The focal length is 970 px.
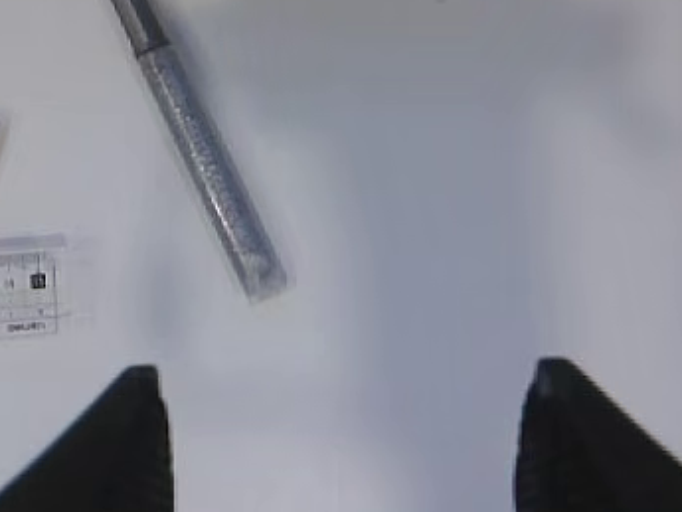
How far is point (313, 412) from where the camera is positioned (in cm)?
35.5

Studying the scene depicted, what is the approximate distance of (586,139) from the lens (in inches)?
13.86

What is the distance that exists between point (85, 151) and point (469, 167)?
14.0cm

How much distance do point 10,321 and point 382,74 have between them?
15.9 centimetres

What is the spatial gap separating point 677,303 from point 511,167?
0.253 feet

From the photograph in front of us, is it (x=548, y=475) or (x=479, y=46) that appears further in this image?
(x=479, y=46)

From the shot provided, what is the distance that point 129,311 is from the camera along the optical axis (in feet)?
1.16

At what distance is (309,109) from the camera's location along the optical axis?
1.158ft

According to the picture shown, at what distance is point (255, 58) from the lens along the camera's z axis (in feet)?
1.16

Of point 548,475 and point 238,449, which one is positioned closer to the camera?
point 548,475

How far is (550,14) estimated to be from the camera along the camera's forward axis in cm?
35.1

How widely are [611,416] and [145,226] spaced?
272mm

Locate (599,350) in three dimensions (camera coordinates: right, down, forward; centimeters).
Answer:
(9.3, 3.4, 35.3)

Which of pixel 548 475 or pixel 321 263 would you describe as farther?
pixel 321 263

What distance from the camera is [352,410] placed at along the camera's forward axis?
354 millimetres

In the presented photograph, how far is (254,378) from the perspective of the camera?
35.5 cm

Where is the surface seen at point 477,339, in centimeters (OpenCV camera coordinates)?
(4.9, 3.0, 35.4)

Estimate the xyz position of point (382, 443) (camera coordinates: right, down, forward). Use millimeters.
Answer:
(15, 67, 354)

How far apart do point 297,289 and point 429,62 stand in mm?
96

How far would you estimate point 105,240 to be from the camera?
0.35 metres
